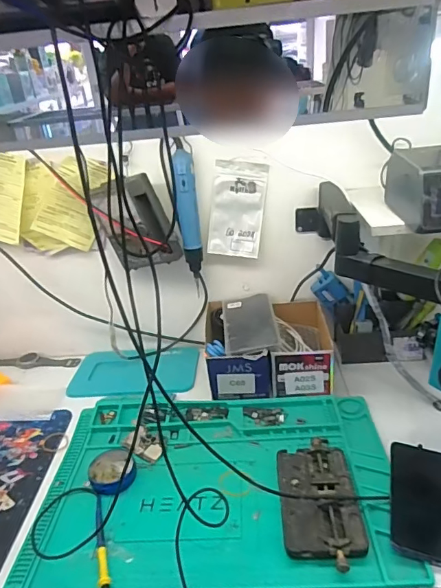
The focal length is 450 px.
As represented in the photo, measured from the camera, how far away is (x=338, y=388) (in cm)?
77.1

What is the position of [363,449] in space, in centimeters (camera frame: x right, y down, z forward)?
(19.4, 21.1, 61.6)

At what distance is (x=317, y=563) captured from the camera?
1.569ft

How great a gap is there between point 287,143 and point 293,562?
0.59m

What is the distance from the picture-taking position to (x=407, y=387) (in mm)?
713

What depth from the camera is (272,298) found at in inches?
33.13

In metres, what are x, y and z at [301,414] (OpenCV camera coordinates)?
(0.122, 0.182, 0.687)

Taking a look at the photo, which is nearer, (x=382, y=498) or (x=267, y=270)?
(x=382, y=498)

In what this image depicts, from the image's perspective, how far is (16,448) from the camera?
67.2cm

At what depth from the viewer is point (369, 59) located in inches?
16.65

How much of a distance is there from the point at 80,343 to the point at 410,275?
0.67m

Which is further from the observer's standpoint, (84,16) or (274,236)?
(274,236)

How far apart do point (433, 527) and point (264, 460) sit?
21.2cm

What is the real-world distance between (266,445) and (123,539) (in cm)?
22.1

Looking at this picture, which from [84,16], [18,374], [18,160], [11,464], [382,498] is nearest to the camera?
[84,16]

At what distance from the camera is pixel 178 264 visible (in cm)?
85.4

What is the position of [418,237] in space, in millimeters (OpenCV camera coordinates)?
(339, -97, 778)

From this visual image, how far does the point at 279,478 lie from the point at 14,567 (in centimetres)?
31.7

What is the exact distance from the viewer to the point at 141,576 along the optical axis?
0.48 metres

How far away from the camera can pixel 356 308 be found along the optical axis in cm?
79.3

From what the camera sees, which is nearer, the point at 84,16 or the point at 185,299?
the point at 84,16

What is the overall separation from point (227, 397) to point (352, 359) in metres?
0.23

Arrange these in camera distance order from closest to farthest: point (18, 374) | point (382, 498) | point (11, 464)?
point (382, 498), point (11, 464), point (18, 374)
